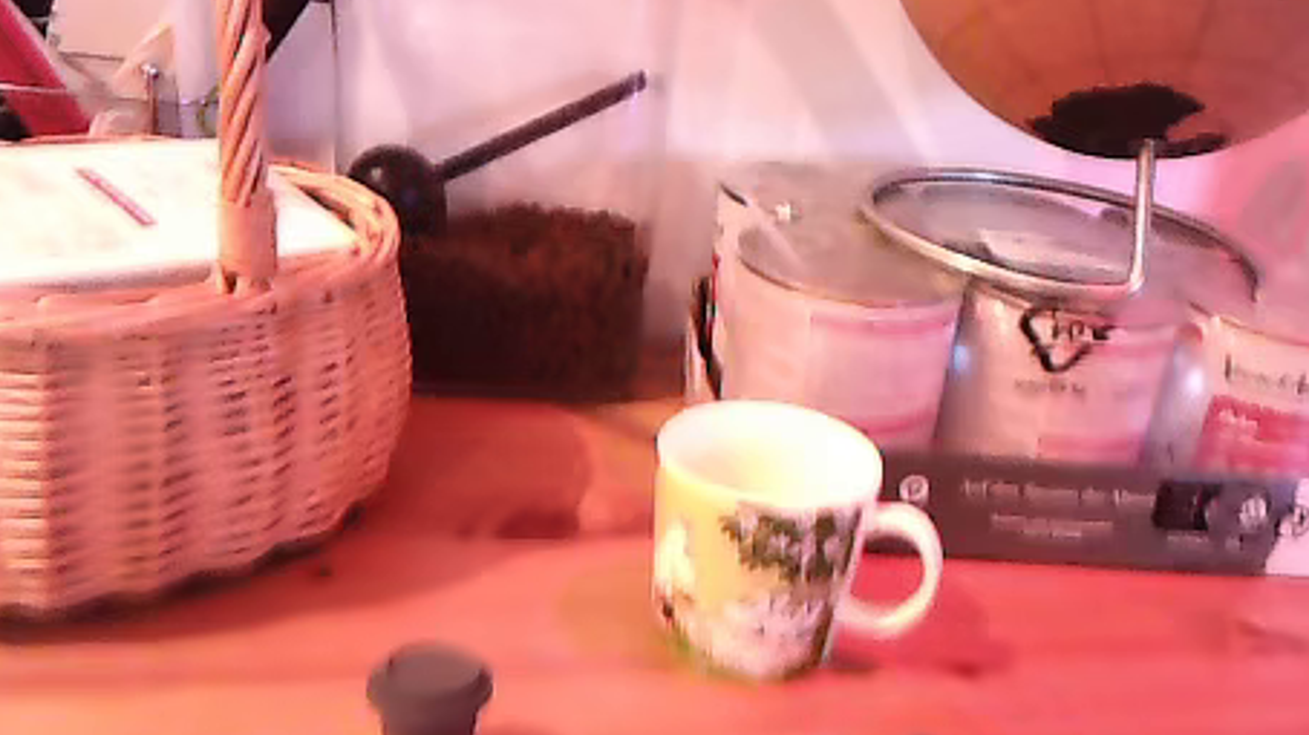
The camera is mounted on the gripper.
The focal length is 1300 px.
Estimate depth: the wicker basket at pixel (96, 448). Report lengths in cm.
roughly 41.0 centimetres
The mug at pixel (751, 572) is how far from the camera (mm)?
roughly 450 millimetres
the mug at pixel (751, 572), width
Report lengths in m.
roughly 0.101 metres
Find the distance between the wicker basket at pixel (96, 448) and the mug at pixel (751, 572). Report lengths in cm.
roughly 21.1 centimetres
